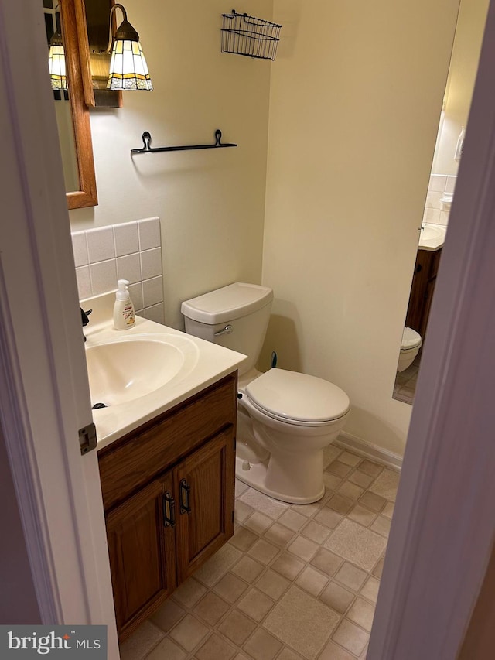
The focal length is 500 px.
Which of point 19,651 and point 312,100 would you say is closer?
point 19,651

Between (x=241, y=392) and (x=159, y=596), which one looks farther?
(x=241, y=392)

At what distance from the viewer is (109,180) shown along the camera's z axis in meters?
1.67

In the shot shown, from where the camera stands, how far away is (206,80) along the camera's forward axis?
74.7 inches

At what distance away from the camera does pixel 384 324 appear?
87.2 inches

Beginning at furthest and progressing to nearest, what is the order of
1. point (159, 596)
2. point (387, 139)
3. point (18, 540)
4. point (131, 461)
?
1. point (387, 139)
2. point (159, 596)
3. point (131, 461)
4. point (18, 540)

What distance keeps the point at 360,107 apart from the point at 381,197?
1.20 ft

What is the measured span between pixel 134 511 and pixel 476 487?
40.6 inches

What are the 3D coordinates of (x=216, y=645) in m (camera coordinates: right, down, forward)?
(-0.09, 0.98, 1.56)

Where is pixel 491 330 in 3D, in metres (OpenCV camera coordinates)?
(0.22, 0.00, 0.45)

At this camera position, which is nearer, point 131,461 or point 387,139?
point 131,461

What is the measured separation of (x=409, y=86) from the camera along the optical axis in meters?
1.88

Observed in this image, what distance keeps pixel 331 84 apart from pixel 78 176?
114 cm

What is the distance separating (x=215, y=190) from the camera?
82.4 inches

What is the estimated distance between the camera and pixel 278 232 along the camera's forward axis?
242 centimetres

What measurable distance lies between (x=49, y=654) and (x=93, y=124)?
4.66 ft

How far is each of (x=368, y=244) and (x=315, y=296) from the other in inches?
14.6

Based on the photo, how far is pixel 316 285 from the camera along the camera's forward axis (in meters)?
2.38

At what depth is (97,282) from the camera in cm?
172

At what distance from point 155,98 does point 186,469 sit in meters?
1.24

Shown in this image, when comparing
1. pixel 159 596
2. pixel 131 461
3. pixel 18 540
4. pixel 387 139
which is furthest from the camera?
pixel 387 139

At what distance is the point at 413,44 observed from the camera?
1.83m

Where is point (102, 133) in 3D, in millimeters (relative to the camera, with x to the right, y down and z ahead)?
(-460, -623, 1592)
